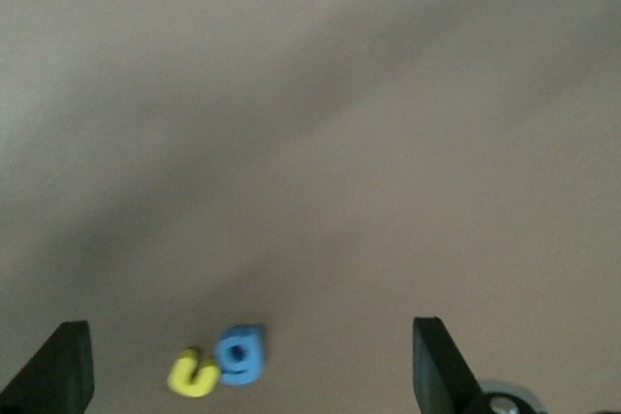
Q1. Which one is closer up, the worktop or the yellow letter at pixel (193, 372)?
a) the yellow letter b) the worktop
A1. b

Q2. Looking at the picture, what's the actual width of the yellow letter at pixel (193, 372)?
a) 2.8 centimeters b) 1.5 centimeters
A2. a

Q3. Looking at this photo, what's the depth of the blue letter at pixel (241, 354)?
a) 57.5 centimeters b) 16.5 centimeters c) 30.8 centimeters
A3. c

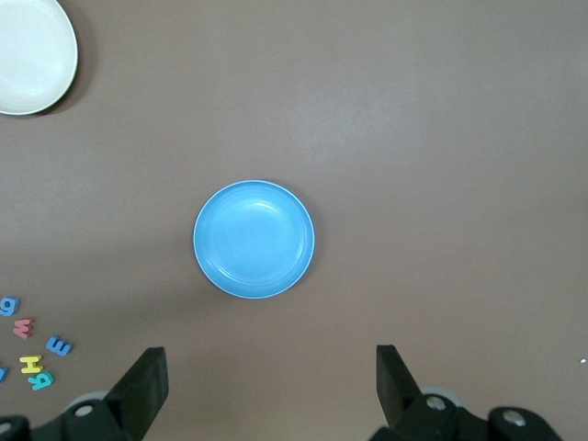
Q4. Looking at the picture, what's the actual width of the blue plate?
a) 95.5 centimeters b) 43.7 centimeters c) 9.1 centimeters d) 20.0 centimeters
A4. d

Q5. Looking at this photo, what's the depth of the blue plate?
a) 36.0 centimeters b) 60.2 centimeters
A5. b

